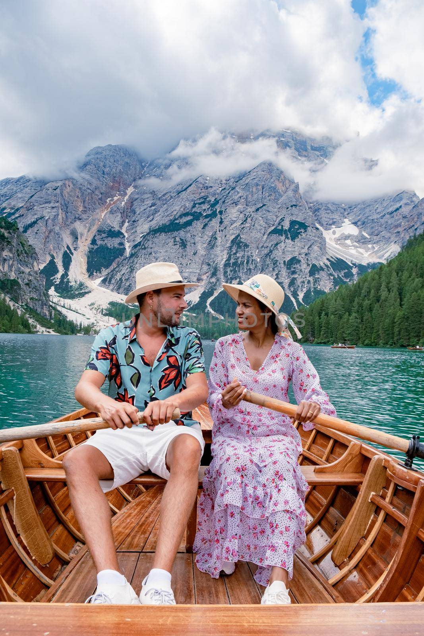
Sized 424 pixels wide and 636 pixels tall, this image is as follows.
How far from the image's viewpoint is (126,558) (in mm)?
3445

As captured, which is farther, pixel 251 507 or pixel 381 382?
pixel 381 382

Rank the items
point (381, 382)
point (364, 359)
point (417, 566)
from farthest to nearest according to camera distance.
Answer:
1. point (364, 359)
2. point (381, 382)
3. point (417, 566)

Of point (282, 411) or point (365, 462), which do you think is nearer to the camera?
point (282, 411)

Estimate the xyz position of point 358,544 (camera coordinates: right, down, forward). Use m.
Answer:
(1.28, 1.99, 3.61)

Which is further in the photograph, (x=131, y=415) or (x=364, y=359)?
(x=364, y=359)

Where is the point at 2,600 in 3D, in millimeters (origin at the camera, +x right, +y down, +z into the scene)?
(-1357, 1827, 2666)

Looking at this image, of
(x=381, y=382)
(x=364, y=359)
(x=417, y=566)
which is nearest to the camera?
(x=417, y=566)

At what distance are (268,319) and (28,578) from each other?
2980 mm

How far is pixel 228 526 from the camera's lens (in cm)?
305

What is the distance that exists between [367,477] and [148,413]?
2167 millimetres

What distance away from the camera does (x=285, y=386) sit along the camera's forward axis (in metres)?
3.94

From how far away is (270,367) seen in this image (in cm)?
392

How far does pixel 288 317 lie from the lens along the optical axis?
4.27 m

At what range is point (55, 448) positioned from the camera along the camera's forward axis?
4.83 meters

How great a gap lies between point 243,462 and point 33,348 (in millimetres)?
76549

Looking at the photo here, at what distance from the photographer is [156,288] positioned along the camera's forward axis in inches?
148

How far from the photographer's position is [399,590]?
2.76 meters

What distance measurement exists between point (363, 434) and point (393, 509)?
71cm

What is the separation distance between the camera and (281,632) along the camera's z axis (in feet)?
5.53

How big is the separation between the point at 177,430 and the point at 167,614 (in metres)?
1.57

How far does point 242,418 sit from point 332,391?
27.4 meters

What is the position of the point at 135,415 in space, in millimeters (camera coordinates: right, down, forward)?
(-533, 678, 2861)
